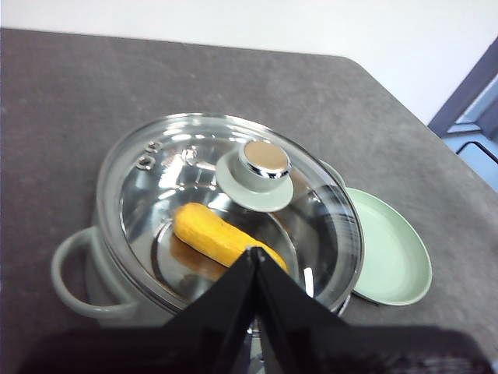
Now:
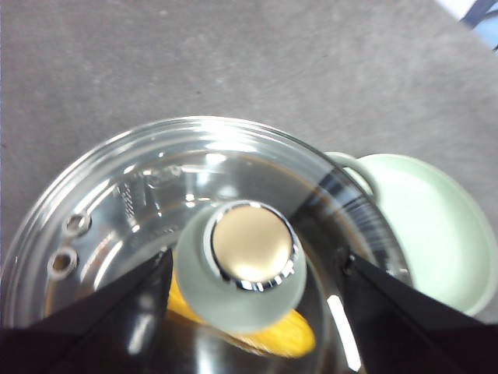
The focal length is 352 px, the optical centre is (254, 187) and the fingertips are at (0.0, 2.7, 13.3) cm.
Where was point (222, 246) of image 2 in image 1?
[250, 155]
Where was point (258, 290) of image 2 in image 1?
[267, 177]
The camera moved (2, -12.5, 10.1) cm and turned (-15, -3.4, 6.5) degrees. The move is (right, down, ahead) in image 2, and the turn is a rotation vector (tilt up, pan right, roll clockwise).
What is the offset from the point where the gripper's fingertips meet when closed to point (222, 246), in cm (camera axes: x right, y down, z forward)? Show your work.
In image 1: (250, 155)
Lens distortion: small
Corrected for the turn = (250, 155) rotated by (15, 3.4, -6.5) degrees = (262, 57)
Disparity in y = 57 - 246 = -189 px
Pixels from centre = 57 - 187 = -130 px
Depth = (focal length × move down - pixels from centre × move ahead) / disparity = (352 × (-12.5) - (-130) × 10.1) / (-189) = (-4400 - (-1313)) / (-189) = -3087 / (-189) = 16.3 cm
Right of the camera = (x - centre x) × depth / focal length = (222 - 254) × 16.3 / 352 = -1.5 cm
Down from the camera = (y - centre y) × depth / focal length = (246 - 187) × 16.3 / 352 = 2.7 cm
Offset = (right, down, depth) - fingertips = (-1.5, 2.7, 16.3) - (0.0, 2.7, 13.3) = (-1.5, 0.0, 3.0) cm
Is that point where the fingertips would close? no
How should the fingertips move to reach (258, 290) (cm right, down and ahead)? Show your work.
In image 1: (267, 177)
Lens distortion: small
Corrected for the turn = (267, 177) rotated by (15, 3.4, -6.5) degrees = (282, 79)
Disparity in y = 79 - 290 = -211 px
Pixels from centre = 79 - 187 = -108 px
Depth = (focal length × move down - pixels from centre × move ahead) / disparity = (352 × (-12.5) - (-108) × 10.1) / (-211) = (-4400 - (-1090.8)) / (-211) = -3309.2 / (-211) = 15.7 cm
Right of the camera = (x - centre x) × depth / focal length = (258 - 254) × 15.7 / 352 = 0.2 cm
Down from the camera = (y - centre y) × depth / focal length = (290 - 187) × 15.7 / 352 = 4.6 cm
Offset = (right, down, depth) - fingertips = (0.2, 4.6, 15.7) - (0.0, 2.7, 13.3) = (0.2, 1.9, 2.4) cm
Is that point where the fingertips would close? no
